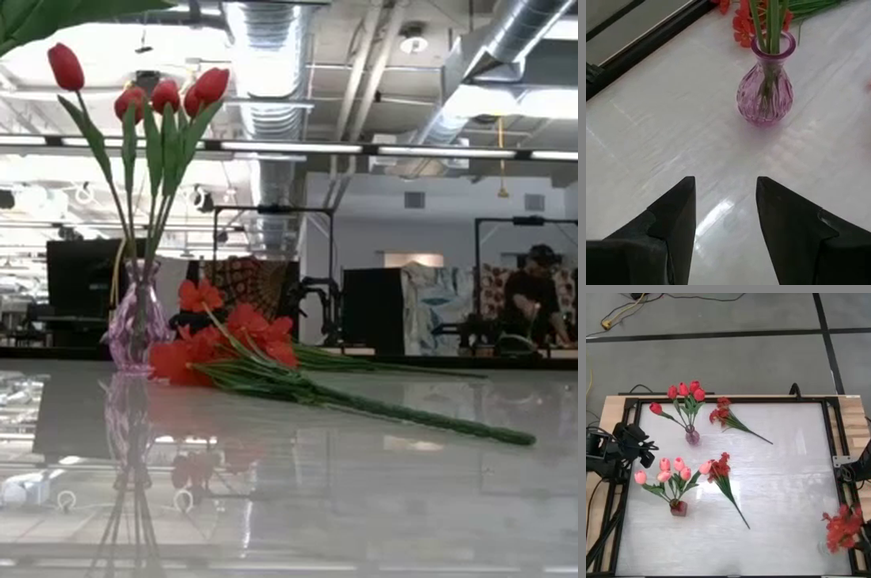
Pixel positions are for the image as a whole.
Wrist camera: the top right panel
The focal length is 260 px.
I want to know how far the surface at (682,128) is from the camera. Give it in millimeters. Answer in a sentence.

The z-distance from the camera to the surface at (682,128) is 311 mm.

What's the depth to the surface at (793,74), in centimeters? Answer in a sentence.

Seen from the camera, the surface at (793,74) lies at a depth of 34.6 cm.

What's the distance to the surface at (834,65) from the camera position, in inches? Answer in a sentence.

Looking through the camera, the surface at (834,65) is about 13.9 in away.

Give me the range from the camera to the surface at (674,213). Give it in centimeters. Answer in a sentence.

The distance between the lens and the surface at (674,213) is 7.0 cm.

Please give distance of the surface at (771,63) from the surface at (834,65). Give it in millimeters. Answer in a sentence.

The distance from the surface at (771,63) to the surface at (834,65) is 164 mm.

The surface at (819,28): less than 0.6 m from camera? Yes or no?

yes

